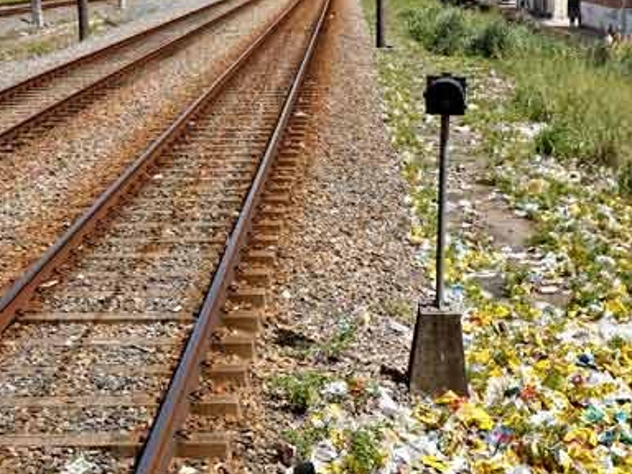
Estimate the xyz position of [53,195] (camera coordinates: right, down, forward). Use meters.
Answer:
(-2.81, -0.45, 12.86)

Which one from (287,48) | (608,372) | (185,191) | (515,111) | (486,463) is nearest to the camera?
(486,463)

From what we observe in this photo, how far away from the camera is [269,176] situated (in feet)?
44.5

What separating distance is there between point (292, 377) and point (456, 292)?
294 centimetres

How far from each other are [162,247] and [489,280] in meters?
2.93

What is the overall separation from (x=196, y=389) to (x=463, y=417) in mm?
1671

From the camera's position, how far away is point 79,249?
10.4 meters

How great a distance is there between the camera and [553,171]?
50.0 feet

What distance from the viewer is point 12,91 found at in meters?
21.6

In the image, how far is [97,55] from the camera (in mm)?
29658

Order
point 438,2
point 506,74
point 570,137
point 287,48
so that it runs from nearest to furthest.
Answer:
point 570,137 < point 506,74 < point 287,48 < point 438,2

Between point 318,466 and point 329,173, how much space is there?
27.1 feet

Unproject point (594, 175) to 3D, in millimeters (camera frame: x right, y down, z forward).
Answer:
(3730, -825, 15533)

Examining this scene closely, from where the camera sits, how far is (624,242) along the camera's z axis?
474 inches

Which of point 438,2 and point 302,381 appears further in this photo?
point 438,2

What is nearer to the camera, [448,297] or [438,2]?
[448,297]

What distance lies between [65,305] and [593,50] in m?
26.5

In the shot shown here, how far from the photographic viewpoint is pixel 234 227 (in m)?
10.9

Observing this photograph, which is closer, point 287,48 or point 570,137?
point 570,137

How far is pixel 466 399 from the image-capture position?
7667mm

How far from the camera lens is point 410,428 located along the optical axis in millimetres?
7143

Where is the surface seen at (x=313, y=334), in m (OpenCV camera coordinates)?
(-0.01, 0.69, 8.40)

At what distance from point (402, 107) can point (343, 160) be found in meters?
5.56
